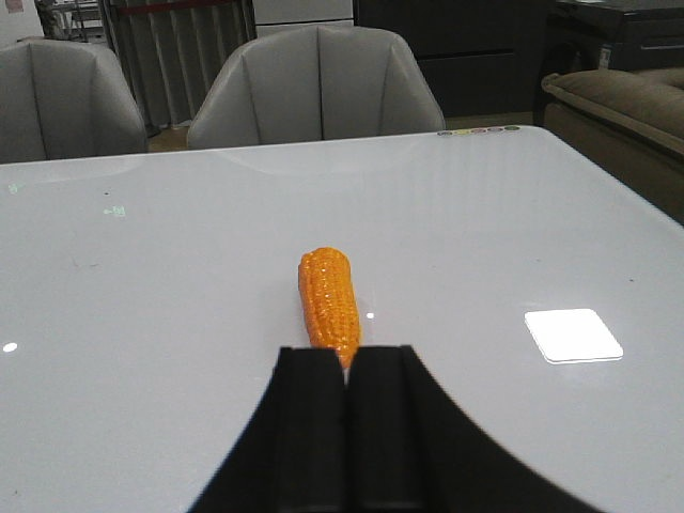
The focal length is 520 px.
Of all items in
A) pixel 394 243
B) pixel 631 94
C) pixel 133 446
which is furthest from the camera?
pixel 631 94

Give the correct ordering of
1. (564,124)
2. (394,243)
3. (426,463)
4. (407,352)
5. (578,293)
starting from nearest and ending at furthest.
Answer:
1. (426,463)
2. (407,352)
3. (578,293)
4. (394,243)
5. (564,124)

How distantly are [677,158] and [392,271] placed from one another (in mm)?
940

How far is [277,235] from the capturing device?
0.583 m

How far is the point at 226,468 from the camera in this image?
80 millimetres

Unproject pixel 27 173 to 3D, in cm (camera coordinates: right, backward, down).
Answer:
(-48.9, -83.4, -11.1)

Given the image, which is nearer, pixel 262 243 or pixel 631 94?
pixel 262 243

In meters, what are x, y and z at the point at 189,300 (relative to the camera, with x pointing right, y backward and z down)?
(-0.134, -0.476, 0.051)

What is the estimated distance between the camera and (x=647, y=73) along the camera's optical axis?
5.305 feet

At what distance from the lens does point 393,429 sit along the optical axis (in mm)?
93

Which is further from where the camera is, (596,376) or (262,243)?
(262,243)

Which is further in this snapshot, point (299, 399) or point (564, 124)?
point (564, 124)

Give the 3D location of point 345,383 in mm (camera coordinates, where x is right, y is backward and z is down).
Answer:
(1, -108, 28)

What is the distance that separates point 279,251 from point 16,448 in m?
0.284

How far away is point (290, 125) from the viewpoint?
1040 millimetres

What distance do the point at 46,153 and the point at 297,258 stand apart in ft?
2.945

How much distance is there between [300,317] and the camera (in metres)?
0.443

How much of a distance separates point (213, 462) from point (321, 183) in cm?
46.0

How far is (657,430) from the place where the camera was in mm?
319

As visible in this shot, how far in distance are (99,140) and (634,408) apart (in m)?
1.086

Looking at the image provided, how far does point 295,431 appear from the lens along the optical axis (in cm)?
9.1

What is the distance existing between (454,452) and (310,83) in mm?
1019

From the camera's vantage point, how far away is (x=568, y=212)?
0.595m
